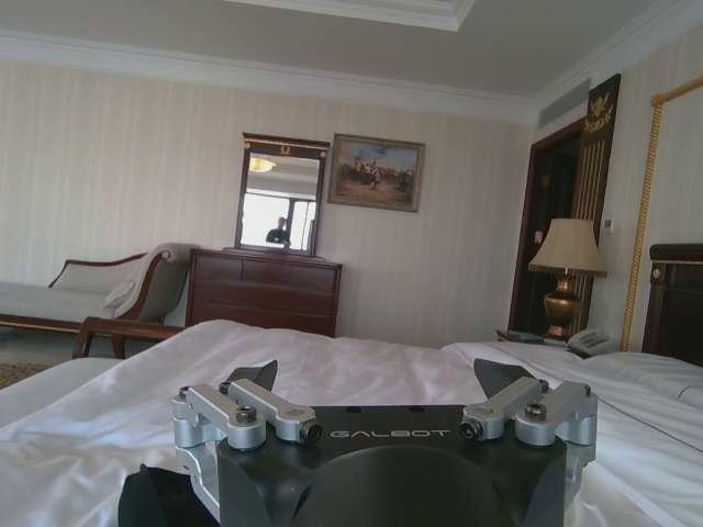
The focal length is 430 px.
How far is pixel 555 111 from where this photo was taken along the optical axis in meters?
3.314

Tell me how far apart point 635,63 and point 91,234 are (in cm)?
398.1

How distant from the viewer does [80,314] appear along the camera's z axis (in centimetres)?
286.2

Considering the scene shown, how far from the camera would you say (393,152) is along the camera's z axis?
3.633m

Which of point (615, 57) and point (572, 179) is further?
point (572, 179)

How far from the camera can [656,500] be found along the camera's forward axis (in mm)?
710

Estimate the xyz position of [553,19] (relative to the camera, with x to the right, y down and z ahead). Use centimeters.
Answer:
(115.8, -145.2, 249.9)

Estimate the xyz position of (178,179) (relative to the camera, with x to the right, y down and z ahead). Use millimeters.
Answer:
(-1432, -736, 3546)

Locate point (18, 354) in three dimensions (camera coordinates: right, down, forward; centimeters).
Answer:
(-216.4, 54.8, 278.4)

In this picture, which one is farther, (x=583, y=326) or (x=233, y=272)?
(x=233, y=272)

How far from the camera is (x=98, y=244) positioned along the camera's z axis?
352.6cm

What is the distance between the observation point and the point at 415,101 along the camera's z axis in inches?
142.76

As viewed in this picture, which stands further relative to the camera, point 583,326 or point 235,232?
point 235,232

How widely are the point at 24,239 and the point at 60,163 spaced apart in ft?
2.257

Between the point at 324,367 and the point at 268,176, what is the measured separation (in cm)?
255.1

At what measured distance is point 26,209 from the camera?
11.404 feet

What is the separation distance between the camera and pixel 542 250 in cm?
253.2

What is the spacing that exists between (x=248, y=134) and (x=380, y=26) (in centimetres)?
132.8

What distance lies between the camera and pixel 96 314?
288.2 cm

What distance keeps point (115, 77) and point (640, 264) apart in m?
3.925

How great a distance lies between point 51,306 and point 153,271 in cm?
70.3

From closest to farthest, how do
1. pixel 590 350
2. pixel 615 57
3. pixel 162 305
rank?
pixel 590 350
pixel 615 57
pixel 162 305

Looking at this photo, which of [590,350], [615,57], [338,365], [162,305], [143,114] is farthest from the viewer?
[143,114]
